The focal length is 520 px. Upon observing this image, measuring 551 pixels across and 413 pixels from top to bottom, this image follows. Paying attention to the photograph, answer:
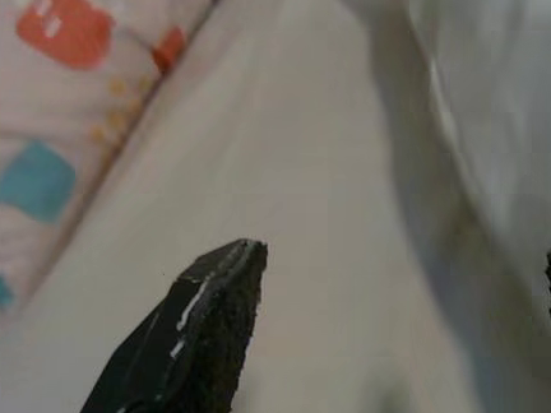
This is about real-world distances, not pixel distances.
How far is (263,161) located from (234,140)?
0.04 m

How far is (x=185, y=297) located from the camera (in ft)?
0.29

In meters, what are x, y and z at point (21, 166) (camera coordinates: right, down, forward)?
(-0.167, -0.027, 0.358)

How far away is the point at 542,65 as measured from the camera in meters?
0.19

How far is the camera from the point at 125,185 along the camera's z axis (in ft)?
1.32

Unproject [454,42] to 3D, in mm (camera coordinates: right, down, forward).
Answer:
(85, -78, 233)

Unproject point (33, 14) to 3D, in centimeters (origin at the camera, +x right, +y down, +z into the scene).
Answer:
(-17.6, -14.1, 38.9)

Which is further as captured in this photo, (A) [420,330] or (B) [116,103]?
(B) [116,103]

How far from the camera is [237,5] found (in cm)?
55.9

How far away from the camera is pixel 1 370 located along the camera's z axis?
1.064 ft

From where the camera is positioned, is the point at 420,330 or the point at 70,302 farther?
the point at 70,302

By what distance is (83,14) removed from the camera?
40.8 centimetres

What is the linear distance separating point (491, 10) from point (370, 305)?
0.17 meters

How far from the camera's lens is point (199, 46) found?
0.52 metres

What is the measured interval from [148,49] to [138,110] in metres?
0.06

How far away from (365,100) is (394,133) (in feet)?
0.16

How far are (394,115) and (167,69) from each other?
22.9 cm

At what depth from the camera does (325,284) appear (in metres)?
0.30

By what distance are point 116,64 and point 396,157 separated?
23.5cm

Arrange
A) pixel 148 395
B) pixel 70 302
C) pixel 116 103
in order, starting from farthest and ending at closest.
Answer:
pixel 116 103 → pixel 70 302 → pixel 148 395

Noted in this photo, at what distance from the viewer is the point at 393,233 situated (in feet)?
1.02

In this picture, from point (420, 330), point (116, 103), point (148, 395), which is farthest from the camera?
point (116, 103)

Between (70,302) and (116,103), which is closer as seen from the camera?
(70,302)
